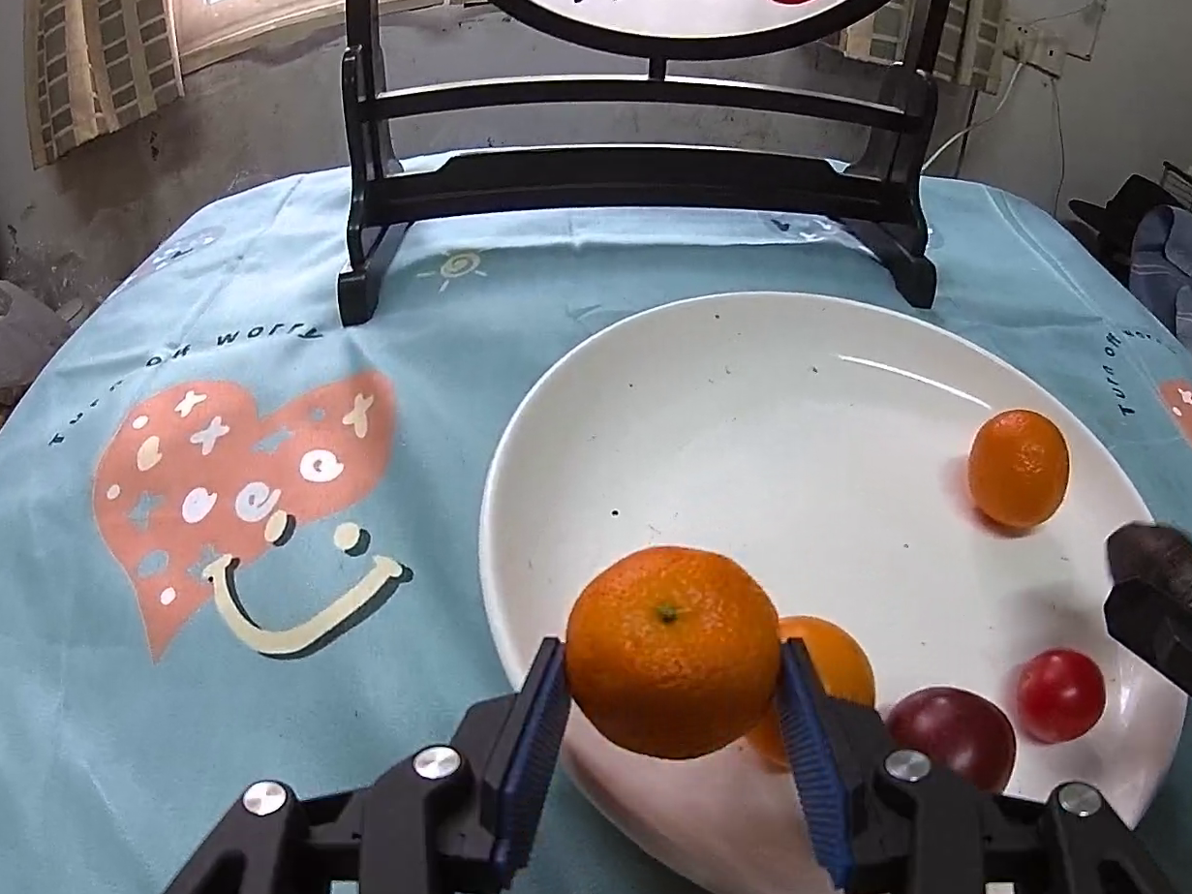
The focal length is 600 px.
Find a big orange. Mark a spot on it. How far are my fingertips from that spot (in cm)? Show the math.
Where the fingertips would meet: pixel (669, 654), depth ≈ 13.1 cm
Big orange: pixel (672, 634), depth ≈ 10.3 cm
Forward = object depth - fingertip depth = 10.3 - 13.1 = -2.8 cm
Right of the fingertips ≈ 0.1 cm
Down from the fingertips ≈ -1.1 cm
Total distance = √(forward² + right² + down²) = √((-2.8)² + 0.1² + (-1.1)²) = 3.0 cm
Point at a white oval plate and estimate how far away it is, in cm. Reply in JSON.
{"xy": [796, 438], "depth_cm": 23.8}
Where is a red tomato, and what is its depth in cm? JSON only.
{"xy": [1059, 695], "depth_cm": 14.2}
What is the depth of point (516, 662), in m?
0.134
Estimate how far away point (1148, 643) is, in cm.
11.6
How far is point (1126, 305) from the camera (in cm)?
38.1
